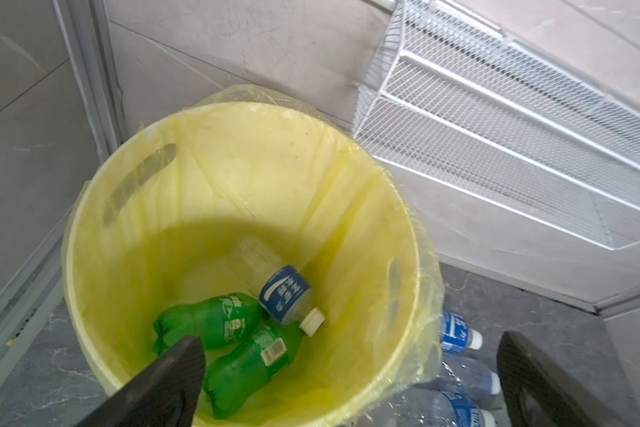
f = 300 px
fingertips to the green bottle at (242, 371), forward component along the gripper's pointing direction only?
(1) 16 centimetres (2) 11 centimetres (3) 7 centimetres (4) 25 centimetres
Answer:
(1)
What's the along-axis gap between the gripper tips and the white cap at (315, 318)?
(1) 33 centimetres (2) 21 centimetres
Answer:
(2)
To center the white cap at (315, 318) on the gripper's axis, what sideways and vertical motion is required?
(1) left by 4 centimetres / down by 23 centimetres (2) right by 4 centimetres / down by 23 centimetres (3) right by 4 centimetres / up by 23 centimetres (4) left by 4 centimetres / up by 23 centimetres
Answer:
(1)
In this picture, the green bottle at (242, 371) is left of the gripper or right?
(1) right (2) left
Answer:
(2)
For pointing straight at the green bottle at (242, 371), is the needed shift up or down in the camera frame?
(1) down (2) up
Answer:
(1)
